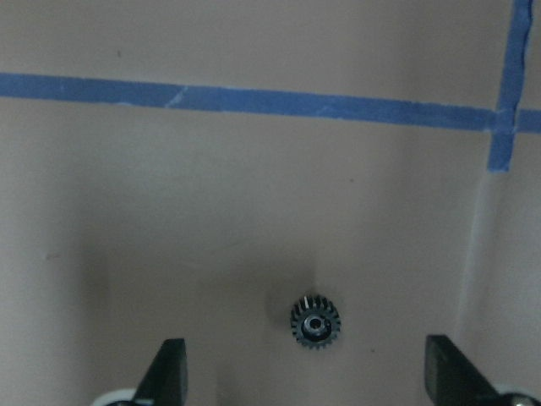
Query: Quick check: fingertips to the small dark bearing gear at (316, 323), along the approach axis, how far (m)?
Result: about 0.008 metres
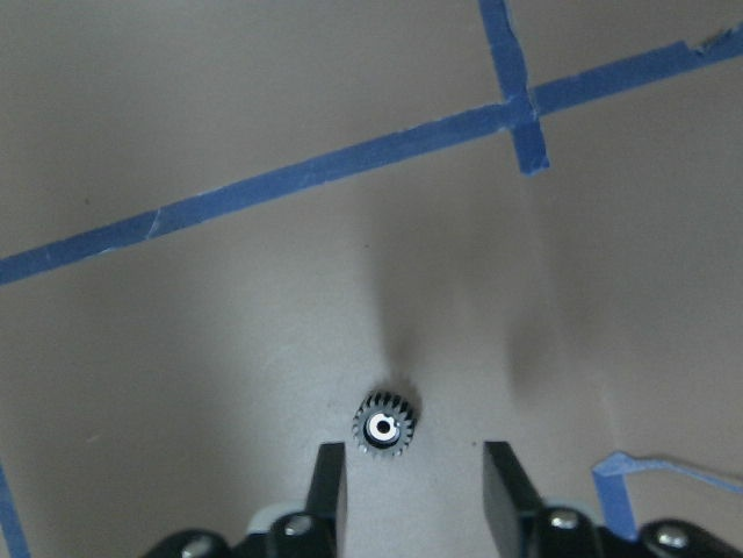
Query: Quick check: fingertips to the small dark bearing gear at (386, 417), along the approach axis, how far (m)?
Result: about 0.033 metres
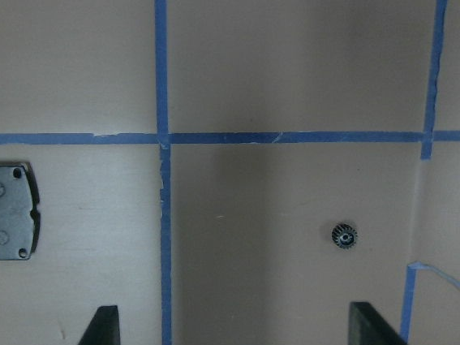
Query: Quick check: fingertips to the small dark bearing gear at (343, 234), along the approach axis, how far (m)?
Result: about 0.181 metres
